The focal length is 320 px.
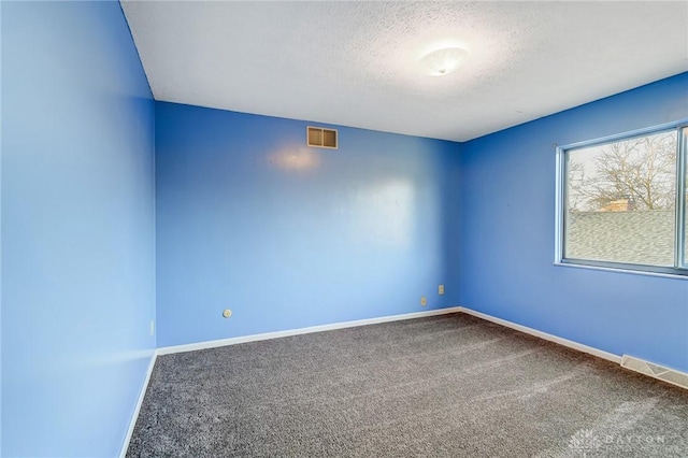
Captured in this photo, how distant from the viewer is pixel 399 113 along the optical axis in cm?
342

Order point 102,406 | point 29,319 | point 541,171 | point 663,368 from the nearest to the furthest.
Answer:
point 29,319 → point 102,406 → point 663,368 → point 541,171

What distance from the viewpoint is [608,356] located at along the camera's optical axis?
9.50 ft

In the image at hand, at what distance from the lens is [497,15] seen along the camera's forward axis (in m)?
1.80

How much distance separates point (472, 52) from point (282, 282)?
2.77 m

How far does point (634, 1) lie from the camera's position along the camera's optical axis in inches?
67.1

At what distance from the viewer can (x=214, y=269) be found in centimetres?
326

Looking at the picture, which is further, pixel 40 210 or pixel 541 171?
pixel 541 171

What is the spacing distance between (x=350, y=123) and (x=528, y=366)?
3.05 meters

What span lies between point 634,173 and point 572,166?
0.56 m

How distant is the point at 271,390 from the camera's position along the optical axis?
7.82 ft

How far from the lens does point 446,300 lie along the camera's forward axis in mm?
4535

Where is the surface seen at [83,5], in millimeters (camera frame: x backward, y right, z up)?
(-1186, -976, 835)

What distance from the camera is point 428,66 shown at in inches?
89.0

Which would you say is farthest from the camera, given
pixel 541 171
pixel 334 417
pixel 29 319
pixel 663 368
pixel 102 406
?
pixel 541 171

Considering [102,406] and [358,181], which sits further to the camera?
[358,181]

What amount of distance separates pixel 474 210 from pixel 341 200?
194 cm

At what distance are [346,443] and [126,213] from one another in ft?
6.05

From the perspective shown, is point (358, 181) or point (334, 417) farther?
point (358, 181)

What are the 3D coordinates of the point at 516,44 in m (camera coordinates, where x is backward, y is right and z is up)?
(-2.09, 1.14, 1.22)

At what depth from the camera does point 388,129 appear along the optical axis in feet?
13.1

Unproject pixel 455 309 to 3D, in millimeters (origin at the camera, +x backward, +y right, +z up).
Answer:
(-4586, 1611, -1160)

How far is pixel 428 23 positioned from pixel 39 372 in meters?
2.30
